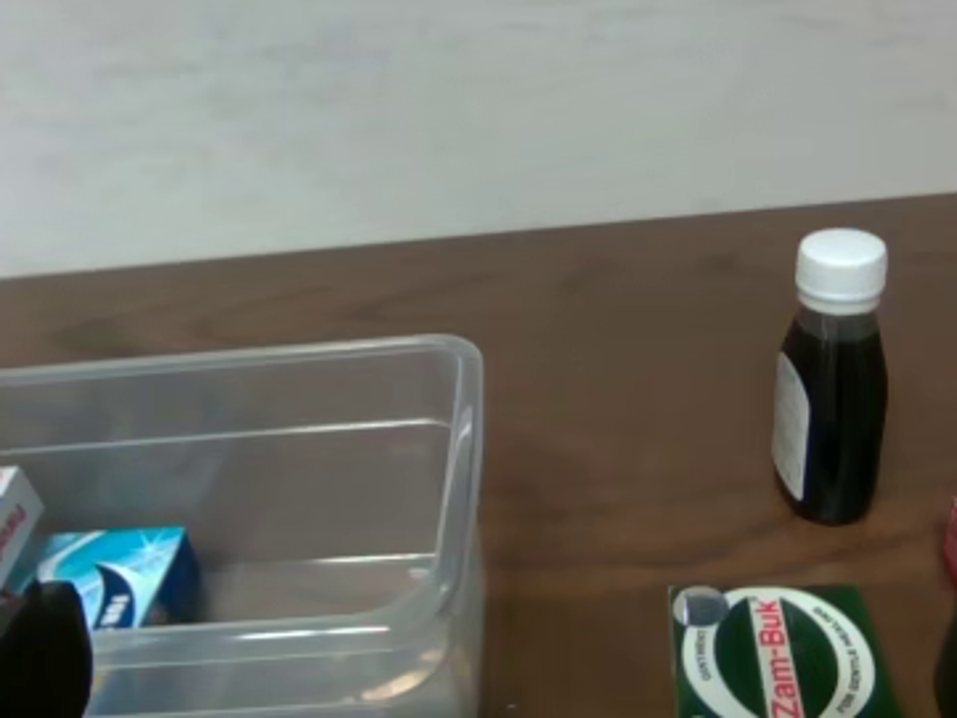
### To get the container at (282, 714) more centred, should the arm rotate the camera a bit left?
Yes.

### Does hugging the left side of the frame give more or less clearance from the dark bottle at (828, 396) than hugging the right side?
More.

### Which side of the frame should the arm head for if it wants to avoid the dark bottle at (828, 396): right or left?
Left.

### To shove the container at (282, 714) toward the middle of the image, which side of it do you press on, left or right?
Left.

